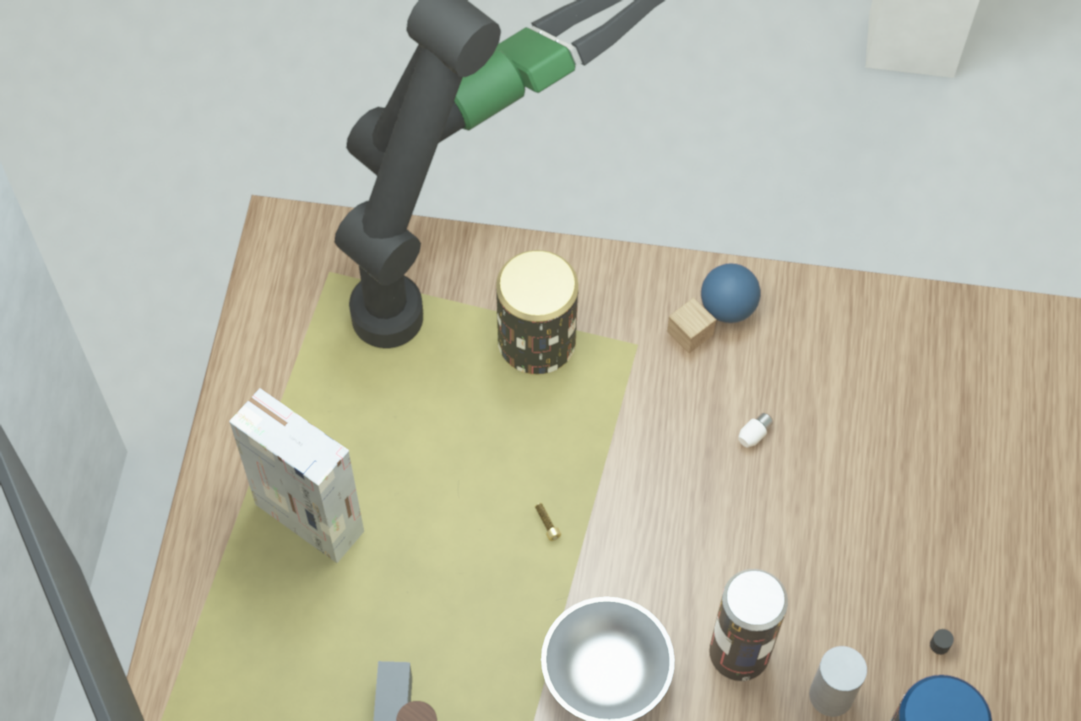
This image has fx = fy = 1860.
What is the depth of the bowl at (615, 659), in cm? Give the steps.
Actual size: about 11.2 cm
Opposite edges: (542, 659), (673, 659)
Size in the image = 673 - 542 = 131 px
Depth = focal length * actual size / size in the image = 1860 * 11.2 / 131 = 159.0 cm
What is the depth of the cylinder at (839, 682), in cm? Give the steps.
Actual size: about 3.7 cm
Opposite edges: (816, 671), (858, 691)
Size in the image = sqrt((858 - 816)^2 + (691 - 671)^2) = 47 px
Depth = focal length * actual size / size in the image = 1860 * 3.7 / 47 = 146.4 cm
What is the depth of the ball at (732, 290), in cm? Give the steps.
Actual size: about 5.5 cm
Opposite edges: (710, 313), (751, 272)
Size in the image = sqrt((751 - 710)^2 + (313 - 272)^2) = 58 px
Depth = focal length * actual size / size in the image = 1860 * 5.5 / 58 = 176.4 cm
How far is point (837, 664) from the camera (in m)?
1.54
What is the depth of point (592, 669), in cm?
160.7
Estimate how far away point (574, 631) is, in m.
1.61
